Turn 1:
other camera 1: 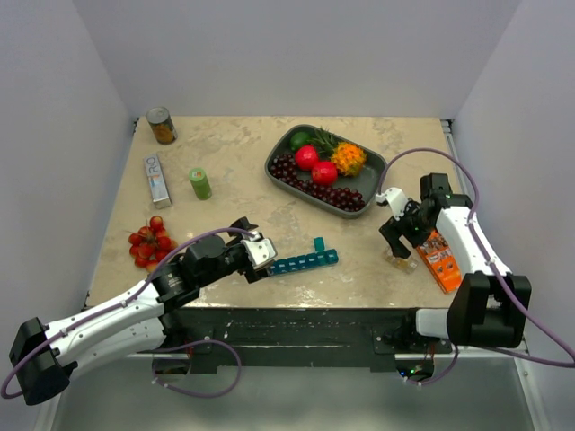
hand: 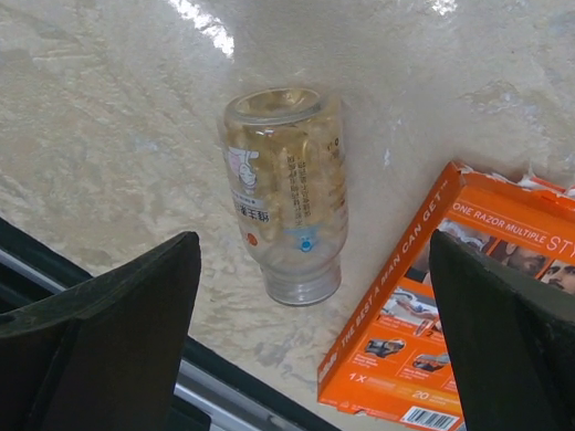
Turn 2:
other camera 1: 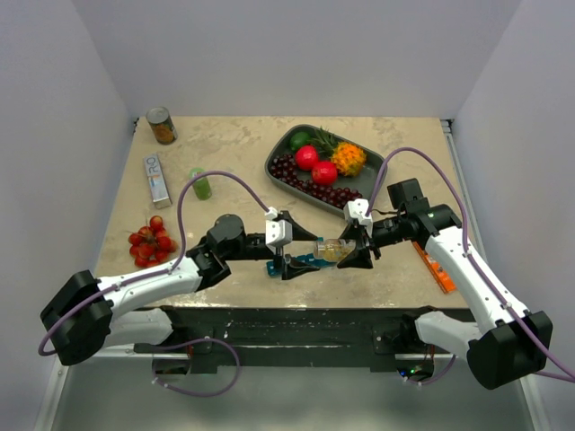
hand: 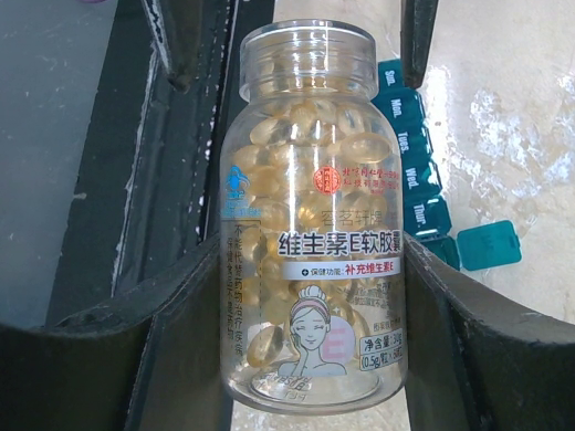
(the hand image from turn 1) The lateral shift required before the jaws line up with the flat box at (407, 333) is 5.1 centimeters to the right.
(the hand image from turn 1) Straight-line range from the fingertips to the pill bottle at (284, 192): 2.9 centimeters.
